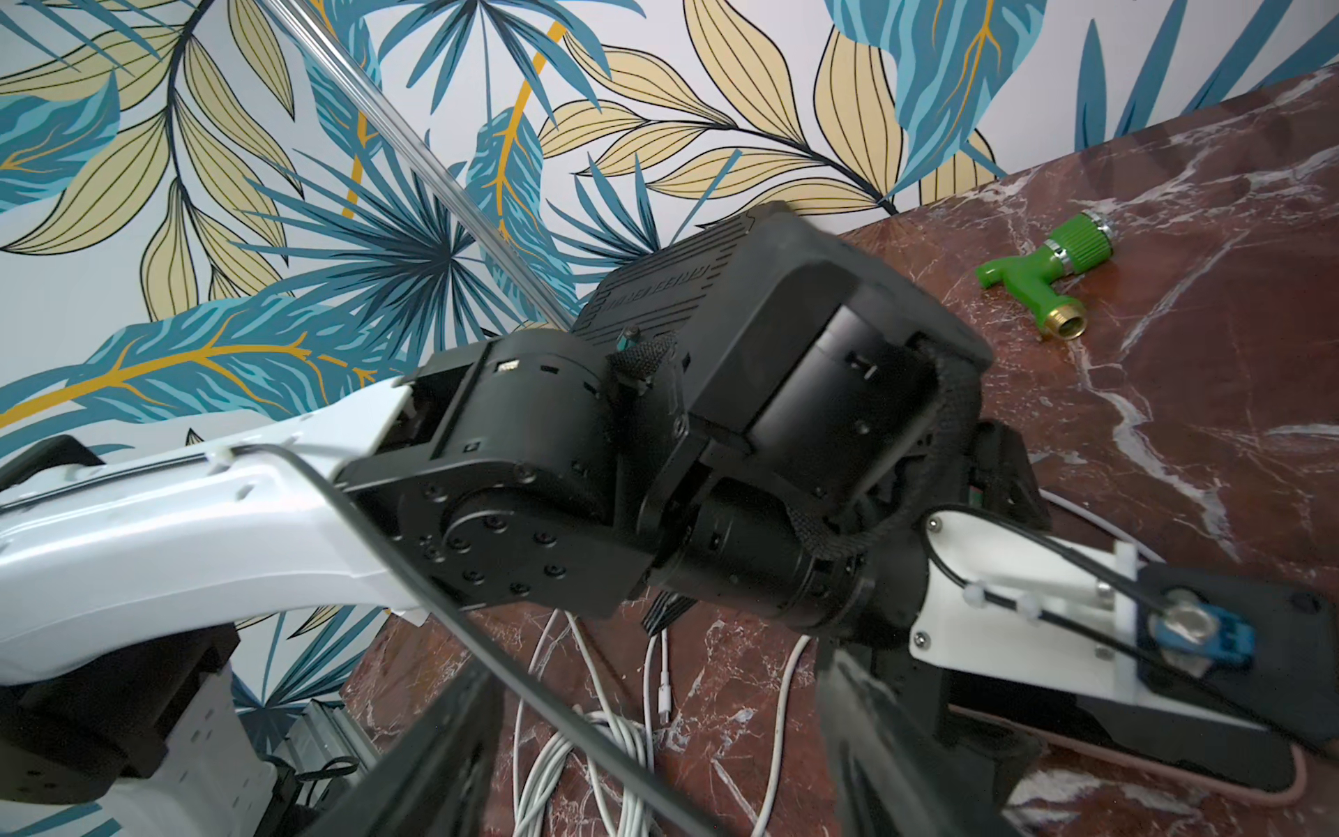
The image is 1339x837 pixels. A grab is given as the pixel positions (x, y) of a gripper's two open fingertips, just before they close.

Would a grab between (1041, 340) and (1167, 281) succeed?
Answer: No

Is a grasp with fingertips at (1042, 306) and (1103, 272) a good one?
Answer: No

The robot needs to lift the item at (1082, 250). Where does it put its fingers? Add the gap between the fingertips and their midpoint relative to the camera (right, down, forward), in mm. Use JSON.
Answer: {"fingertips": [[1004, 310], [1128, 246]], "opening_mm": 86, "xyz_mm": [316, -96, 365]}

